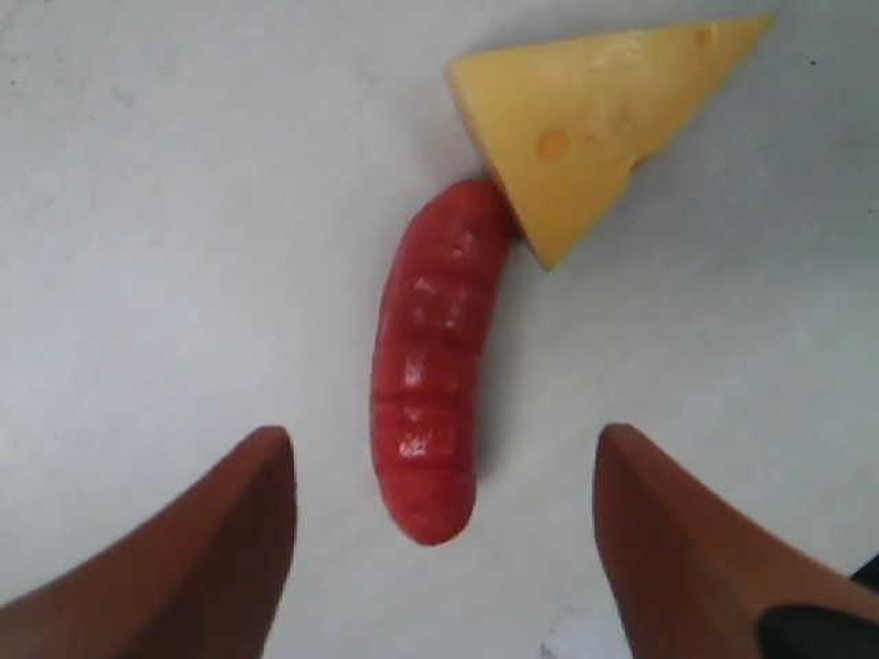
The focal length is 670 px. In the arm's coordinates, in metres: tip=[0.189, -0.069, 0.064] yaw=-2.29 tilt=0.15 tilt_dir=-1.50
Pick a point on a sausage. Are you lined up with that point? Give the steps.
Sausage: at (433, 371)
Spot straight below the gripper: (424, 388)
Gap right in the picture ≈ 0.003 m
Gap up in the picture ≈ 0.004 m
Picture right, in the arm's axes = (cos(yaw), sin(yaw)) = (cos(-2.29), sin(-2.29)) = (-0.659, -0.752)
Picture up, in the arm's axes = (-sin(yaw), cos(yaw)) = (0.752, -0.659)
Move = gap right × picture right + gap up × picture up = 0.003 × (-0.659, -0.752) + 0.004 × (0.752, -0.659) = (0.001, -0.005) m
Target = tip + move = (0.189, -0.069) + (0.001, -0.005) = (0.190, -0.074) m
Length of the move = √(0.001² + (-0.005)²) = 0.005 m
Lined up (within 0.02 m)? 0.005 < 0.02, so yes
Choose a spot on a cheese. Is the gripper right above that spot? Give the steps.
Cheese: at (589, 124)
Spot straight below the gripper: (424, 388)
Gap right in the picture ≈ 0.037 m
Gap up in the picture ≈ 0.061 m
Picture right, in the arm's axes = (cos(yaw), sin(yaw)) = (cos(-2.29), sin(-2.29)) = (-0.659, -0.752)
Picture up, in the arm's axes = (-sin(yaw), cos(yaw)) = (0.752, -0.659)
Move = gap right × picture right + gap up × picture up = 0.037 × (-0.659, -0.752) + 0.061 × (0.752, -0.659) = (0.021, -0.068) m
Target = tip + move = (0.189, -0.069) + (0.021, -0.068) = (0.210, -0.137) m
Length of the move = √(0.021² + (-0.068)²) = 0.071 m
Lined up (within 0.02 m)? 0.071 ≥ 0.02, so no
